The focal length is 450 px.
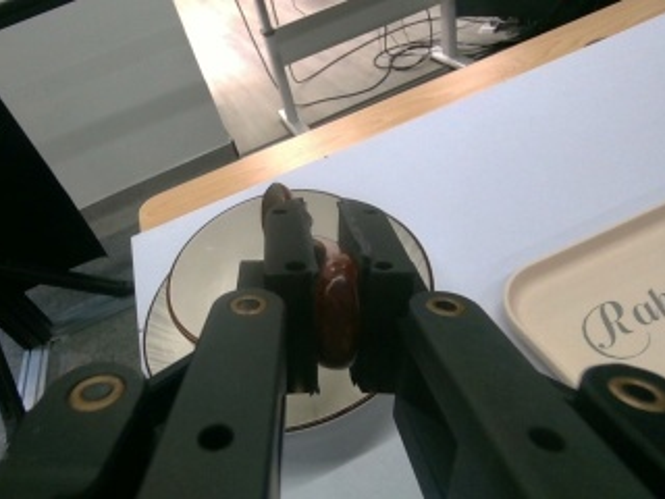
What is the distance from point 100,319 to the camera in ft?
4.27

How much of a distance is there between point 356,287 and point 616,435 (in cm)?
4.7

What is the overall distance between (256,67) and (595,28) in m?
2.36

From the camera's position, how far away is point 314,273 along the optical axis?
3.36 inches

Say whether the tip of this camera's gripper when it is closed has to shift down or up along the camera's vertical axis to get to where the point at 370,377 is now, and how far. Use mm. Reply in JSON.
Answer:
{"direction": "down", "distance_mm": 30}

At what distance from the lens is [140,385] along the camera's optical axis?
5.9 cm

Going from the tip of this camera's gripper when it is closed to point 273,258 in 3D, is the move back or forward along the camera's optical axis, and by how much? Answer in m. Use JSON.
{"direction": "back", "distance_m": 0.018}

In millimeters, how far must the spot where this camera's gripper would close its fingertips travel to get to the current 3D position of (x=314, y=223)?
170

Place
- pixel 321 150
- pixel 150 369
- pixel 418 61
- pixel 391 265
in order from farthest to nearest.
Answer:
pixel 418 61 → pixel 321 150 → pixel 150 369 → pixel 391 265

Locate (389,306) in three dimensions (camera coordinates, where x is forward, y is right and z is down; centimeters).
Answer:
(8.7, 1.1, 1.1)

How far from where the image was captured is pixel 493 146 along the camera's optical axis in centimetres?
39.9

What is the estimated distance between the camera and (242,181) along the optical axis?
479mm

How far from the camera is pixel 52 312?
134.8cm

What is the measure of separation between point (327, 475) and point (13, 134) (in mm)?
1168

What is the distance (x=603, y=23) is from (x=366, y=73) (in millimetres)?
1784

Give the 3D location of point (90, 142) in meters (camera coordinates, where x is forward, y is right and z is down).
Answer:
(1.555, -0.877, -0.388)

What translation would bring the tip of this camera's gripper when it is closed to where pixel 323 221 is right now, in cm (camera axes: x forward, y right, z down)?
(16.5, -0.1, -1.2)

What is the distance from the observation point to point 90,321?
4.259 feet

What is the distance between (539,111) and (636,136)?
0.08 m

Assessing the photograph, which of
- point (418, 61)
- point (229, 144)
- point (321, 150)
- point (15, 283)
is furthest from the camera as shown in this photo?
point (418, 61)

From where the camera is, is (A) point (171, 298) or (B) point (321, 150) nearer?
(A) point (171, 298)

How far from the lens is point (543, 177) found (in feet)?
1.17

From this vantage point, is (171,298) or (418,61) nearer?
(171,298)

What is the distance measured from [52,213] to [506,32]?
1.99m

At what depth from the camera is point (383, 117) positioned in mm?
519

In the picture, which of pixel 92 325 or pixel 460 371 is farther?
pixel 92 325

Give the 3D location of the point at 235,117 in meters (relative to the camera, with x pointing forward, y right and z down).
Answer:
(2.190, -0.479, -0.651)
